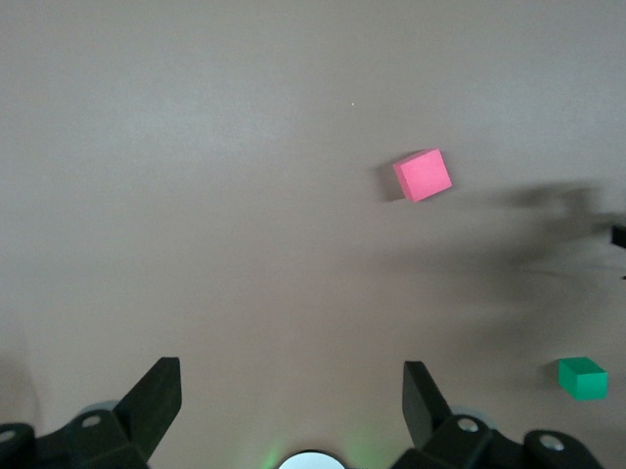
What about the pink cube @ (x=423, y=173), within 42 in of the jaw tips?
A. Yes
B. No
A
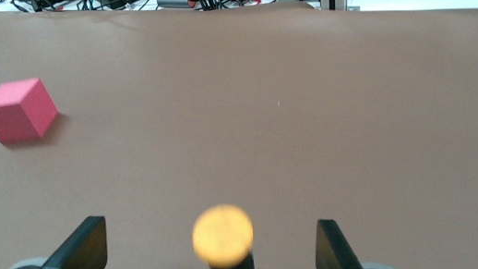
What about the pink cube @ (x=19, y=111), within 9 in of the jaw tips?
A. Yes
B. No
B
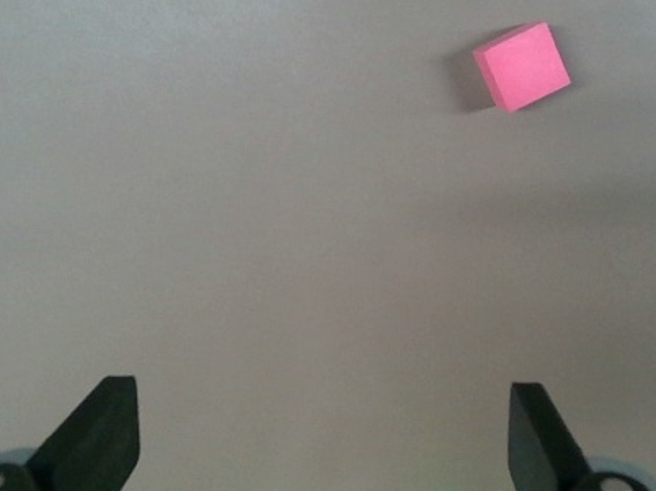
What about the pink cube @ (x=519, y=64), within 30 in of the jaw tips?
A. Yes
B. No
A
